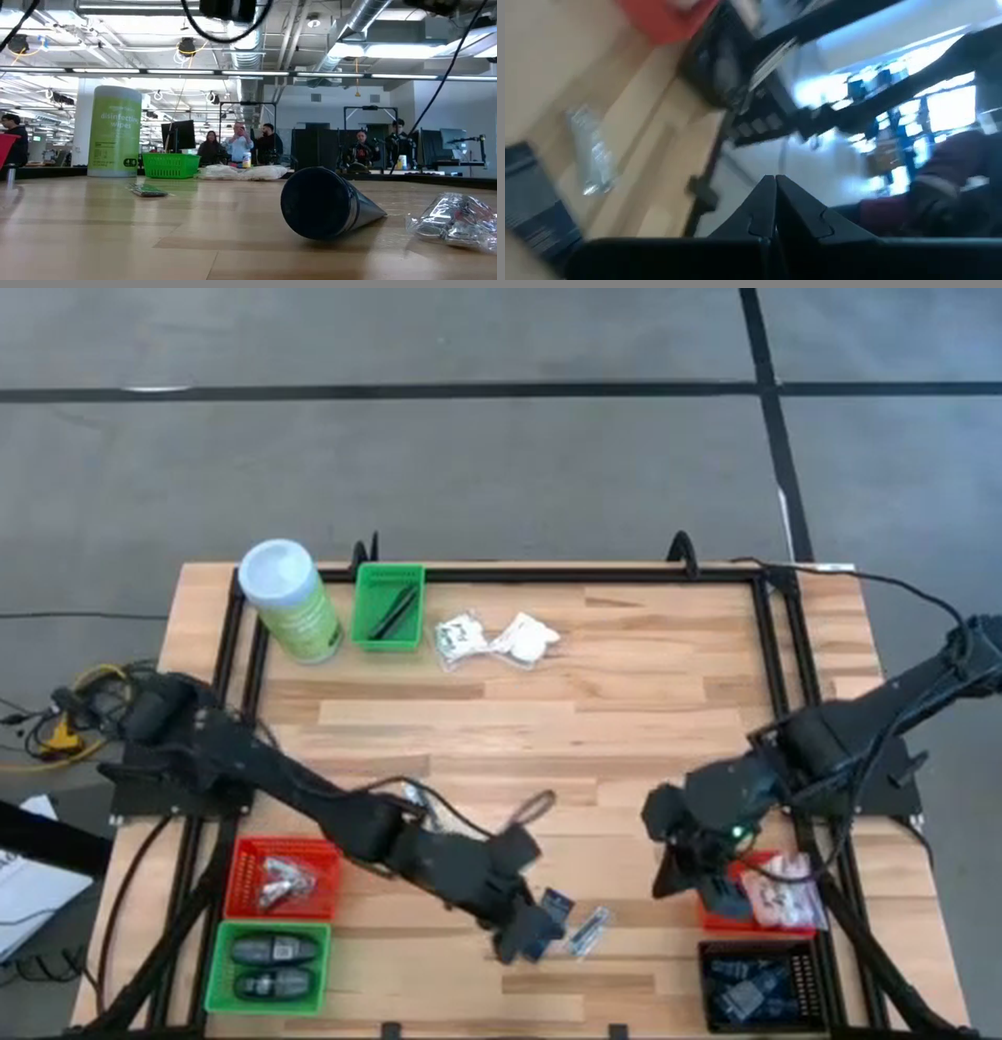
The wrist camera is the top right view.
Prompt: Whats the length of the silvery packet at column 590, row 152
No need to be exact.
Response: It's about 8 cm long.

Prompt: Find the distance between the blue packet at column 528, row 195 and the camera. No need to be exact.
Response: I'd estimate 18 cm.

